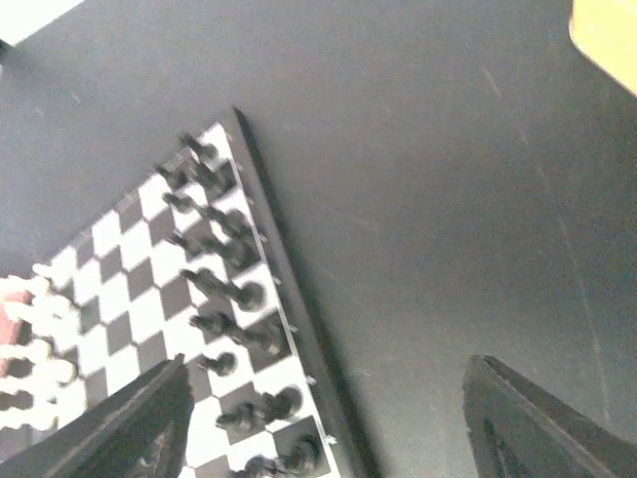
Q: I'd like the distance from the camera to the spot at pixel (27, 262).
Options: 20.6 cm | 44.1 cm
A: 44.1 cm
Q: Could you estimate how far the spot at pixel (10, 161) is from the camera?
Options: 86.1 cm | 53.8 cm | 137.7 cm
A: 53.8 cm
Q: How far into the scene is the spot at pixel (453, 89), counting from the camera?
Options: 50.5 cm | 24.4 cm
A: 24.4 cm
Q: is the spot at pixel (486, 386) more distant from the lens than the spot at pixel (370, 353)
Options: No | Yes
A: No
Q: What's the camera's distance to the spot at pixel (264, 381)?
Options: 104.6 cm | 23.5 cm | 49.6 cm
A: 23.5 cm
